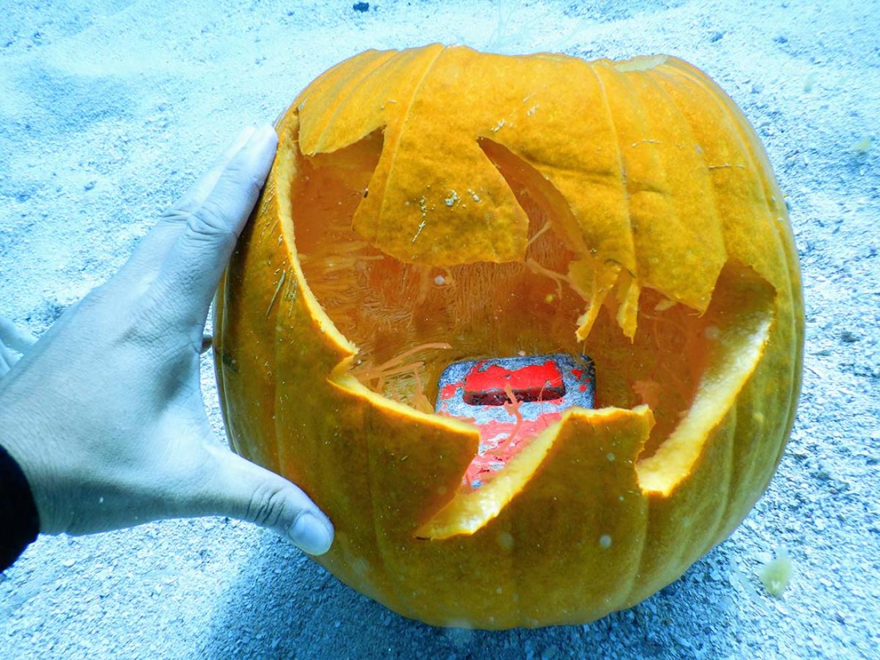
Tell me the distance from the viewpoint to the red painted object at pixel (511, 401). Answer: 35.6 cm
